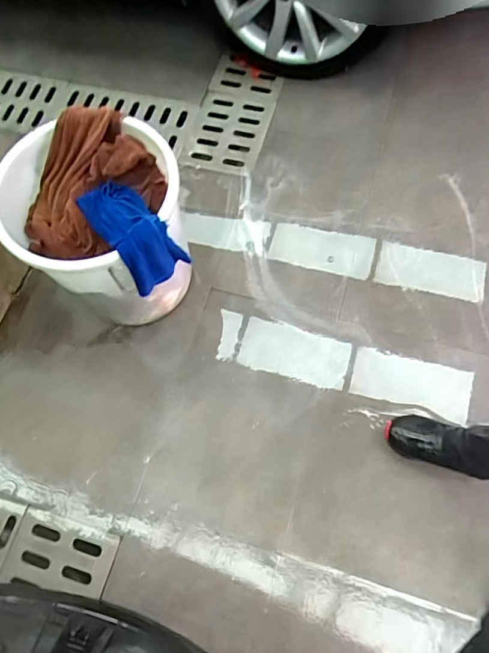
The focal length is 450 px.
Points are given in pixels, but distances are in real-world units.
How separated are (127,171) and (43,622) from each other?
0.958m

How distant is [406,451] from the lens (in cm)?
108.2

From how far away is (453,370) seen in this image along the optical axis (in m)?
1.195

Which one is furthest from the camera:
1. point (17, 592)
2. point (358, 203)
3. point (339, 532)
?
point (358, 203)

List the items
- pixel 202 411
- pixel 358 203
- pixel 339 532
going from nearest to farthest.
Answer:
pixel 339 532 < pixel 202 411 < pixel 358 203

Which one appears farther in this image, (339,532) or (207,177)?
(207,177)

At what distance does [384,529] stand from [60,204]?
3.546ft

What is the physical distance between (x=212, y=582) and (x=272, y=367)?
21.68 inches

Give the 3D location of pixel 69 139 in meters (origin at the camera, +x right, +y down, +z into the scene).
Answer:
(-0.402, -0.428, 1.036)

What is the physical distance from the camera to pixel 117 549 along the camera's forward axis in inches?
42.87

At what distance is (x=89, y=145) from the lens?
1046 mm

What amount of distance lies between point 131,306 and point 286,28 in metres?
1.046

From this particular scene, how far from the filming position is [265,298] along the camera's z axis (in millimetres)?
1361

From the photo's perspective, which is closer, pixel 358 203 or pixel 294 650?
pixel 294 650

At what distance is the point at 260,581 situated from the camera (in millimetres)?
1059

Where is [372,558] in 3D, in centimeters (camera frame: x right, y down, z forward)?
(30.0, 54.1, 105.5)

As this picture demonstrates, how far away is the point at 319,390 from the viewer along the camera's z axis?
1.227 m

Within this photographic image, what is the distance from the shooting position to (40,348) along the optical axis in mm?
1301

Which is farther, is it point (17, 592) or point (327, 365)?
point (327, 365)

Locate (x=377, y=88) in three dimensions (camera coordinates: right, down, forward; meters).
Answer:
(0.401, -0.716, 1.360)

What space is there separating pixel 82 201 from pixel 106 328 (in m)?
0.402

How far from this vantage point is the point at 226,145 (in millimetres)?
1582

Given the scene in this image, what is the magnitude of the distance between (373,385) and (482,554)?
0.449 meters
